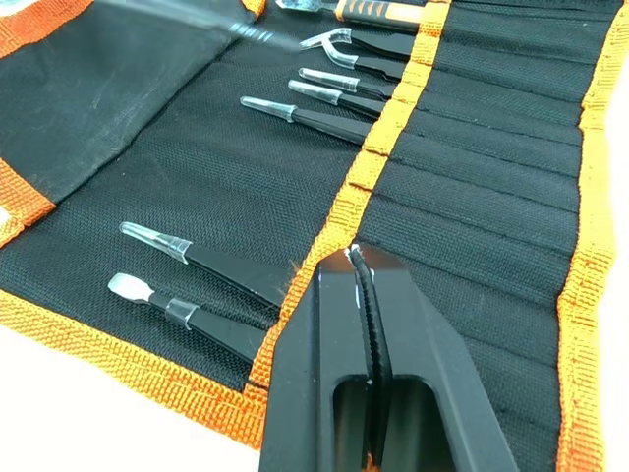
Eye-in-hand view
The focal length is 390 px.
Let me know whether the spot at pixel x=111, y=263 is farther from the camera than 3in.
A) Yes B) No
A
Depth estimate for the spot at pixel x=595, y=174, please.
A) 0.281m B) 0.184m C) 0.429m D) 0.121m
D
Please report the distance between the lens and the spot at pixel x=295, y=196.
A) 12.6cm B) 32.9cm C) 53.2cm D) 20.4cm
A
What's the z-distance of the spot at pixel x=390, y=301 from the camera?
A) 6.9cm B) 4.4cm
A
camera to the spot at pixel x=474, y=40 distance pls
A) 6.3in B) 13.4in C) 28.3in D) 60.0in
A
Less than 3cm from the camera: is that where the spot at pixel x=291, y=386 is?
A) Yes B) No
B
